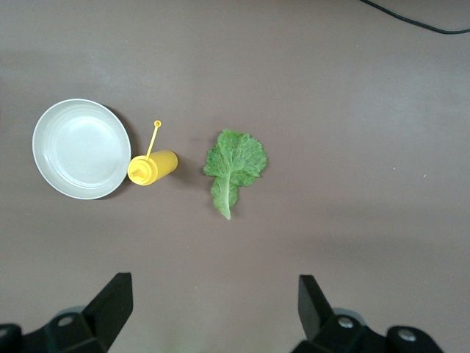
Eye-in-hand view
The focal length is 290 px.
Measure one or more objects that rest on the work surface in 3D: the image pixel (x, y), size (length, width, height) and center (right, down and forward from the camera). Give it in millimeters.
yellow squeeze bottle: [142, 170], [93, 48, 155], [-142, -45, 504] mm
green lettuce leaf: [236, 159], [156, 108, 28], [-11, -13, 570] mm
white plate: [81, 148], [194, 188, 23], [-308, -54, 576] mm

